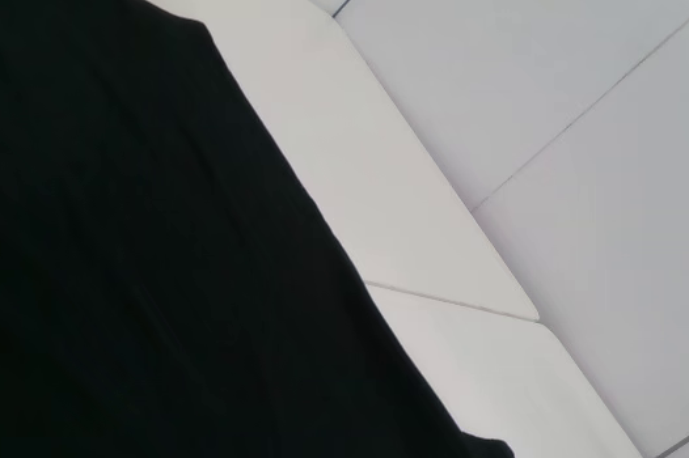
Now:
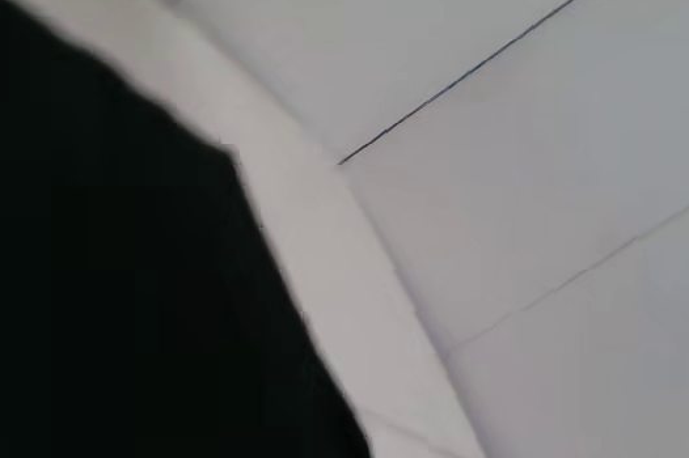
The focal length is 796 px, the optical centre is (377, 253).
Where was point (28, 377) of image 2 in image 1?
out of view
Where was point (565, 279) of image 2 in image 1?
[595, 99]
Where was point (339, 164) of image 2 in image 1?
[334, 16]
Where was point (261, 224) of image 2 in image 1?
[249, 102]
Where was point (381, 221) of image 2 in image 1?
[388, 73]
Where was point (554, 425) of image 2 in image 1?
[603, 257]
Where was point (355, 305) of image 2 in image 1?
[372, 171]
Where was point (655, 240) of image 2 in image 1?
out of view
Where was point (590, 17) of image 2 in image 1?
out of view
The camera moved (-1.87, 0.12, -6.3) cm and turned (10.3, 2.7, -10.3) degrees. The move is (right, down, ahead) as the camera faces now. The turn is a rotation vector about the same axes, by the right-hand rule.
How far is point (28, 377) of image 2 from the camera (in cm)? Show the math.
Match in image 1: out of view, so can't triangulate
Depth by eye ≈ 36.9 cm
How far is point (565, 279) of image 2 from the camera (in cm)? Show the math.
Match in image 1: (595, 99)
Lens distortion: small
With the camera's turn undone = (595, 99) rotated by (-10.3, -2.7, 10.3) degrees = (563, 281)
Parallax in x = 563 - 565 = -2 px, too small to triangulate
Depth by eye ≈ 106.7 cm
